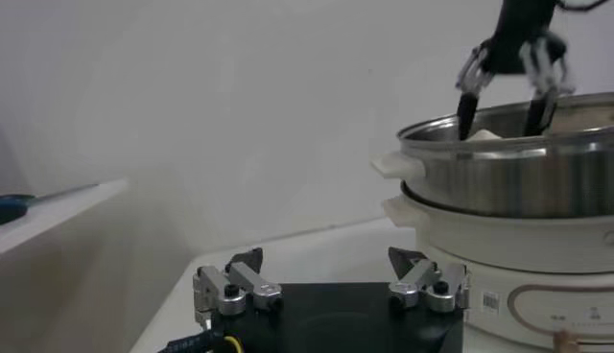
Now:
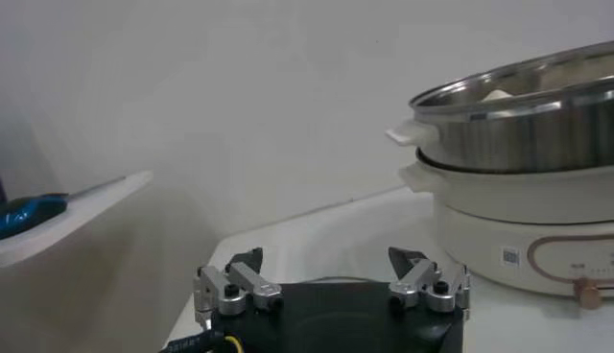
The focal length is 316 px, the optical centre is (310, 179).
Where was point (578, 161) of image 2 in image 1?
[561, 210]
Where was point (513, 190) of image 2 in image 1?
[496, 233]
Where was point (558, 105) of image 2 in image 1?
[544, 151]
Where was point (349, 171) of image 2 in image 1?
[334, 196]
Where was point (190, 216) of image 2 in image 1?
[165, 229]
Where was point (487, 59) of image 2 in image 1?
hidden
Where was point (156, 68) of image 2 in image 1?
[147, 76]
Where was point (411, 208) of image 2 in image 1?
[393, 240]
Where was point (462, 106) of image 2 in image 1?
[449, 144]
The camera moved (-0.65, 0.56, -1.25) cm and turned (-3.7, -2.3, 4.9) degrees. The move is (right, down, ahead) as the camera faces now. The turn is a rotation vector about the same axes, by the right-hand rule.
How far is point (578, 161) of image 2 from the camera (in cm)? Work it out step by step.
Match in image 1: (561, 210)
Lens distortion: small
With the camera's turn undone = (561, 210) rotated by (3.7, 2.3, -4.9) degrees = (583, 167)
Parallax in y = 167 − 161 = 6 px, too small to triangulate
Estimated depth ≈ 26.4 cm
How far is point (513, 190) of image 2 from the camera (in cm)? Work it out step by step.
Match in image 1: (496, 233)
Lens distortion: small
With the camera's turn undone = (496, 233) rotated by (3.7, 2.3, -4.9) degrees = (515, 196)
Parallax in y = 196 − 190 = 6 px, too small to triangulate
Estimated depth ≈ 30.2 cm
